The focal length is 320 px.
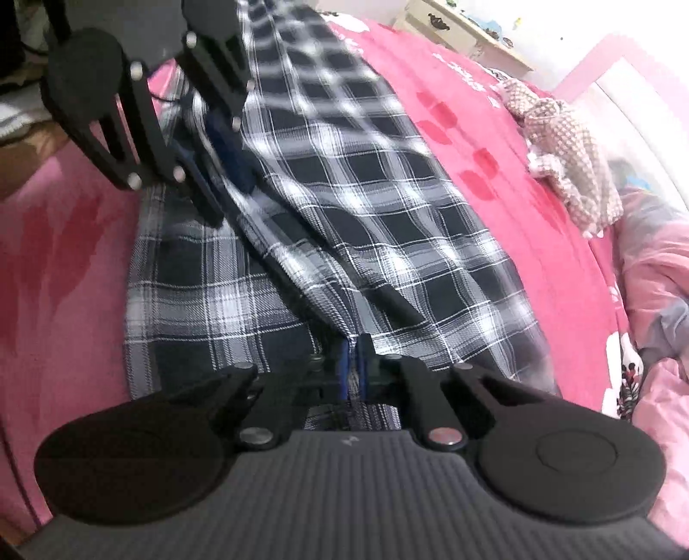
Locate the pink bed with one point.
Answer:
[64,267]

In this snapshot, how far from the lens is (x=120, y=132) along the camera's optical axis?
4.51 inches

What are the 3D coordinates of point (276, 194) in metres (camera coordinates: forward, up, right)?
(0.194, 0.056, -0.047)

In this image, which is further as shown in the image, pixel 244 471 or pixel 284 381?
pixel 284 381

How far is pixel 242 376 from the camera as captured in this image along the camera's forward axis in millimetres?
83

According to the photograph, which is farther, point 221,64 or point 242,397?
point 221,64

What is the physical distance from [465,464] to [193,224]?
0.182 m

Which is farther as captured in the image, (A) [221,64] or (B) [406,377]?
(A) [221,64]

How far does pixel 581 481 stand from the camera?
0.125 ft

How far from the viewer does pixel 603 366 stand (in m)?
0.314

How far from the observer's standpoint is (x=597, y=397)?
28.4cm

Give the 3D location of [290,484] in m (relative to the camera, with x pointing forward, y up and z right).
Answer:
(0.044, -0.033, -0.010)

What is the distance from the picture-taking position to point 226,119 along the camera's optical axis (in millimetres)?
171

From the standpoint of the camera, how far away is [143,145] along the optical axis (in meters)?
0.128

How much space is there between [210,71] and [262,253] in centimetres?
11.7

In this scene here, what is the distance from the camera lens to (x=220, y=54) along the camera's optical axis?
0.477ft

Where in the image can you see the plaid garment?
(379, 206)

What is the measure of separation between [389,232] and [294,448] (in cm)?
18.2

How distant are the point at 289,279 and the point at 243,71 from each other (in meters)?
0.134
